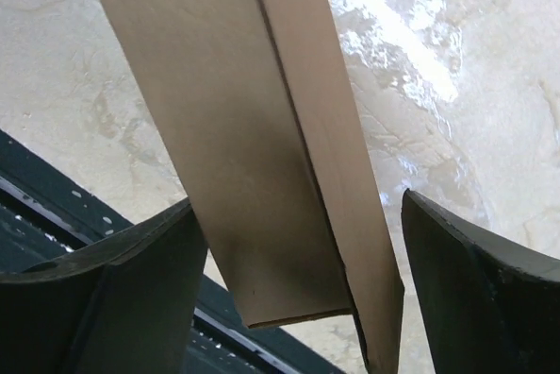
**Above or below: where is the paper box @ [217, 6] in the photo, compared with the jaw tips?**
above

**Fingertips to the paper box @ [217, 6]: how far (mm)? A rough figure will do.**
roughly 82 millimetres

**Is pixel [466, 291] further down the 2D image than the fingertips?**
yes

